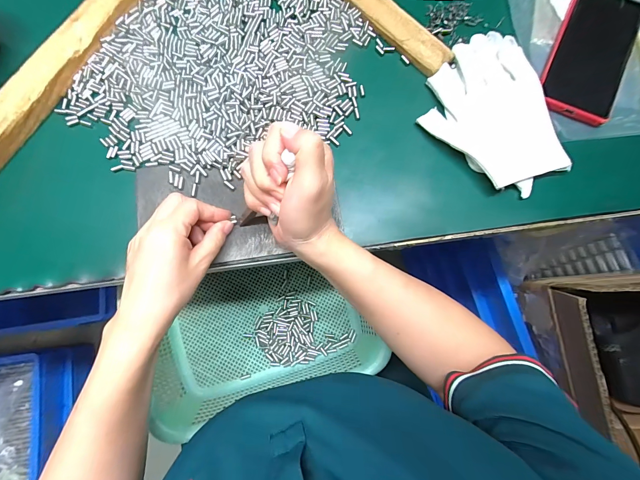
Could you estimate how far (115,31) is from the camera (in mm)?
344

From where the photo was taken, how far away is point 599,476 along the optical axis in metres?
0.17

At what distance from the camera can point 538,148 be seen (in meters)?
0.30

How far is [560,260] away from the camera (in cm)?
56.3

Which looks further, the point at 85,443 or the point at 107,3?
the point at 107,3

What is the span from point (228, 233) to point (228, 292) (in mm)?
170

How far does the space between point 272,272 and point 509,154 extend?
32.4cm

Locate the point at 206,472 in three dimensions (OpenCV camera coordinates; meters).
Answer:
(-0.074, 0.150, 0.200)

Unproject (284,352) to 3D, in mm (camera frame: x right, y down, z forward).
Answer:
(-50, 154, 422)

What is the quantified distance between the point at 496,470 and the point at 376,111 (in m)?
0.32

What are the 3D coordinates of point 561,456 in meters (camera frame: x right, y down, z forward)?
(0.138, 0.123, 0.181)

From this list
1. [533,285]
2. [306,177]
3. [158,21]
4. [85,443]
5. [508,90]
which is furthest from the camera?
[533,285]

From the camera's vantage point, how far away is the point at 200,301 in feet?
1.42

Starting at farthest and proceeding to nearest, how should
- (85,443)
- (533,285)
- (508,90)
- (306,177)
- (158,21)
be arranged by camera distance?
1. (533,285)
2. (158,21)
3. (508,90)
4. (85,443)
5. (306,177)

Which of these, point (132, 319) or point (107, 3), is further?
point (107, 3)

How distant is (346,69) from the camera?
1.125 ft

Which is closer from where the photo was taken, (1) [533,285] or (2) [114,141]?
(2) [114,141]

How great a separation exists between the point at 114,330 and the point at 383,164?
0.29 metres

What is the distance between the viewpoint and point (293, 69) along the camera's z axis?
1.097 ft

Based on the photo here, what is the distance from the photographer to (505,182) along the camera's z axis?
30.0 cm

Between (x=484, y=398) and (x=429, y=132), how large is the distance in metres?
0.25

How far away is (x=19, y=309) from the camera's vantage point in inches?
32.37

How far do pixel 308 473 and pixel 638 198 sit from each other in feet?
1.30
